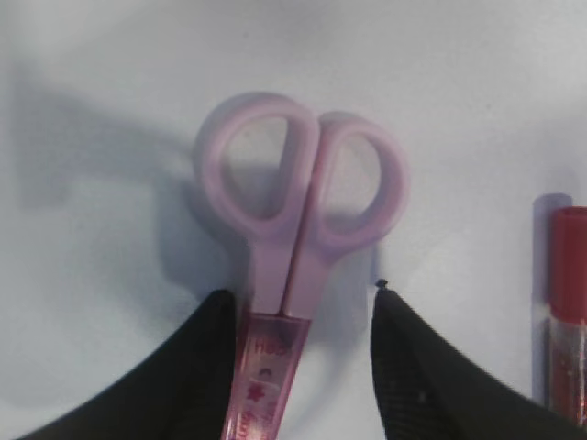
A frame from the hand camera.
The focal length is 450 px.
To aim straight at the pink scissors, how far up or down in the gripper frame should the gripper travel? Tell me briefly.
2 cm up in the wrist view.
